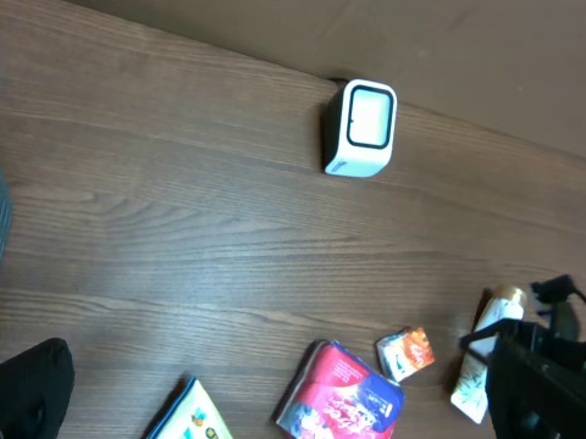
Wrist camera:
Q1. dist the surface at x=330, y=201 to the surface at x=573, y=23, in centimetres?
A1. 38.4 centimetres.

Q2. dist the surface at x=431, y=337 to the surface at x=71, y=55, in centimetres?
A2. 65.3 centimetres.

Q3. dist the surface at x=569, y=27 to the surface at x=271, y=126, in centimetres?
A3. 40.9 centimetres.

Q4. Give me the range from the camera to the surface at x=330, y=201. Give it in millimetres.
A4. 606 millimetres.

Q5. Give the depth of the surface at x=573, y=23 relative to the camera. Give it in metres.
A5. 0.520 metres.

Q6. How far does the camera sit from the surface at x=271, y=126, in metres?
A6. 0.593 metres.

